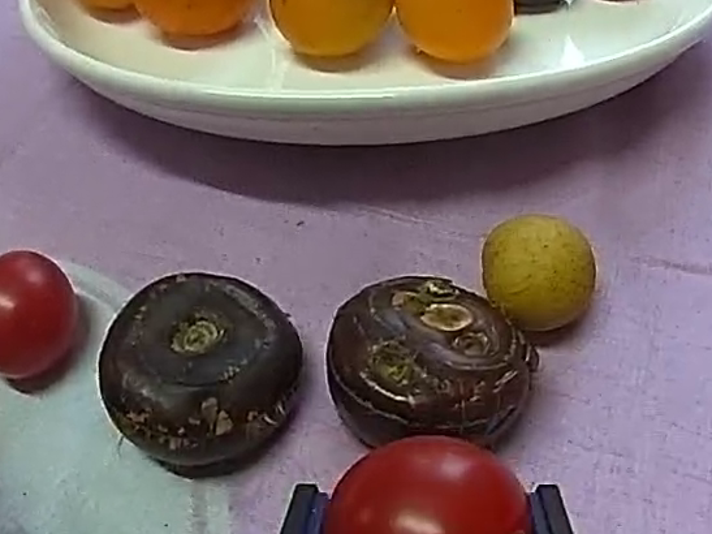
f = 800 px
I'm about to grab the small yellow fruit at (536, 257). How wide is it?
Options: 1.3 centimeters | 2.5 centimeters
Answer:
2.5 centimeters
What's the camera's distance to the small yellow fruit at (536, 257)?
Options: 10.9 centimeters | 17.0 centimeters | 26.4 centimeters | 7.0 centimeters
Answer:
17.0 centimeters
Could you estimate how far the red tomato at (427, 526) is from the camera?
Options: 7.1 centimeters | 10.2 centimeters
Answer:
10.2 centimeters
